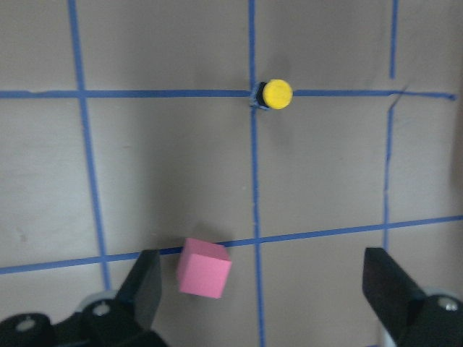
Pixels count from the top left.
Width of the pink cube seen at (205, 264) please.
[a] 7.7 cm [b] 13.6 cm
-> a
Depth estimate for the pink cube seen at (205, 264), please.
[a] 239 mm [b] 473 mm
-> b
